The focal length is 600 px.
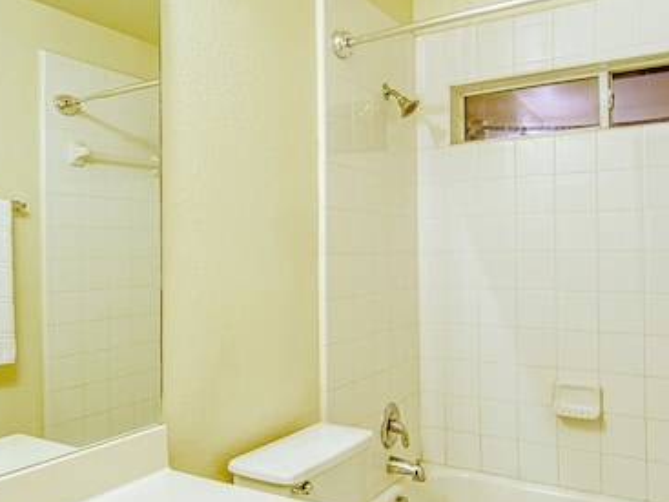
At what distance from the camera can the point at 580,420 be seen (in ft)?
7.81

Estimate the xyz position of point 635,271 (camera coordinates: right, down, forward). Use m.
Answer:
(1.13, 0.07, 2.28)

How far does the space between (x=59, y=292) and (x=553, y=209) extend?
1881mm

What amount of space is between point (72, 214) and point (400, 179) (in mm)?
1548

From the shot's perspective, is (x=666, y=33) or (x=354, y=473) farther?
(x=666, y=33)

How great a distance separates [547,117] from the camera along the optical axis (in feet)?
8.14

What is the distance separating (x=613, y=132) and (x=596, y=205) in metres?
0.28

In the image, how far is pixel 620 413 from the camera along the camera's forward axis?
7.58 feet

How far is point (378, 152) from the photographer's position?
2.35 metres

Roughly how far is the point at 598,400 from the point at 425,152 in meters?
1.23

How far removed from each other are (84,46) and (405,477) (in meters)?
1.96

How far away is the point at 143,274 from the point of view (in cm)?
136

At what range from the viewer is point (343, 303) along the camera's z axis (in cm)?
210

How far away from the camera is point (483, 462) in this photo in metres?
2.55

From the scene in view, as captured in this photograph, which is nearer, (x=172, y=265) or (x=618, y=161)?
(x=172, y=265)

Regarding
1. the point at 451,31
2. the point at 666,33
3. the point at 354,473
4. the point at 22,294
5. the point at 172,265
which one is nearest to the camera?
the point at 22,294

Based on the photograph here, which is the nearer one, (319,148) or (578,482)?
(319,148)

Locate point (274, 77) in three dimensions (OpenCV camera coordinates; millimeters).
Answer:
(-182, -522, 1790)

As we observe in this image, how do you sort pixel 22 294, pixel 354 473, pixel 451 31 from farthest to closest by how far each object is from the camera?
pixel 451 31, pixel 354 473, pixel 22 294

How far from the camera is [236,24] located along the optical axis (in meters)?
1.64

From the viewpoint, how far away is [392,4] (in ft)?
8.27

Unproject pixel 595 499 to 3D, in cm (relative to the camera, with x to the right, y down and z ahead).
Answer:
(98, 93, 229)

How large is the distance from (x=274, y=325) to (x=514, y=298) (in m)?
1.16
